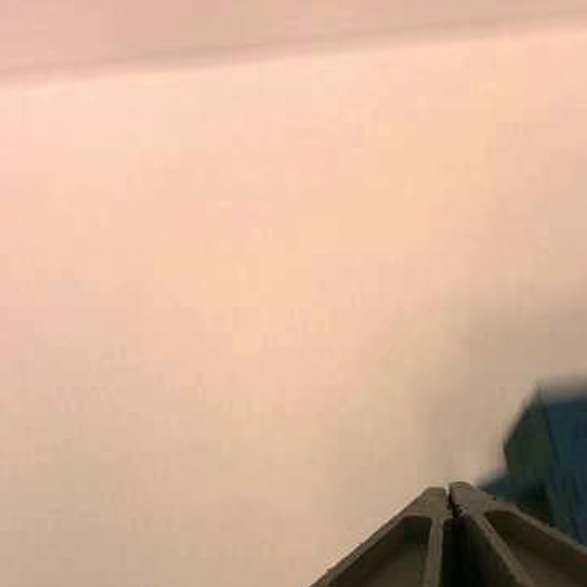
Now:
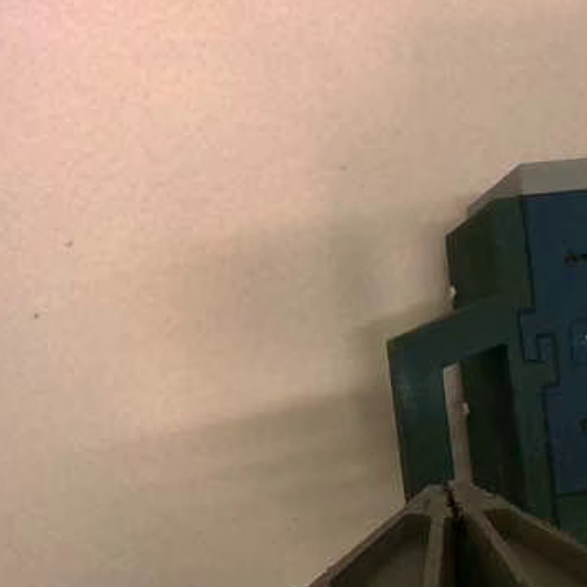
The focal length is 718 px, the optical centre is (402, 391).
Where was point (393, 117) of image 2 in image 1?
[461, 377]
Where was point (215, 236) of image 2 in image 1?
[355, 454]
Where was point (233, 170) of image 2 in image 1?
[365, 414]
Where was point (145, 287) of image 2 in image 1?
[313, 488]
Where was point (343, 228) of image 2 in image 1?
[436, 444]
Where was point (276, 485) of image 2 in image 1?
out of view
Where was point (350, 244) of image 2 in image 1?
[441, 454]
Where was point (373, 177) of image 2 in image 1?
[452, 412]
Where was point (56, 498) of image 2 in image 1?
out of view
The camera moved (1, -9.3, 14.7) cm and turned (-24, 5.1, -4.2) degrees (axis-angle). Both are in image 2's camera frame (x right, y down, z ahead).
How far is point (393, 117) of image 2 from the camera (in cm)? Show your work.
In image 1: (461, 377)
Lens distortion: small
Without the rotation = (461, 377) rotated by (24, -5.1, 4.2) degrees = (412, 58)
Disparity in y = 58 - 117 = -59 px
Pixels from centre = 58 - 391 = -333 px
Depth = (focal length × move down - pixels from centre × move ahead) / disparity = (718 × (-9.3) - (-333) × 14.7) / (-59) = (-6677.4 - (-4895.1)) / (-59) = -1782.3 / (-59) = 30.2 cm
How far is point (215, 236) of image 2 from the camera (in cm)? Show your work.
In image 1: (355, 454)
Lens distortion: small
Without the rotation = (355, 454) rotated by (24, -5.1, 4.2) degrees = (292, 137)
Disparity in y = 137 - 236 = -99 px
Pixels from centre = 137 - 391 = -254 px
Depth = (focal length × move down - pixels from centre × move ahead) / disparity = (718 × (-9.3) - (-254) × 14.7) / (-99) = (-6677.4 - (-3733.8)) / (-99) = -2943.6 / (-99) = 29.7 cm
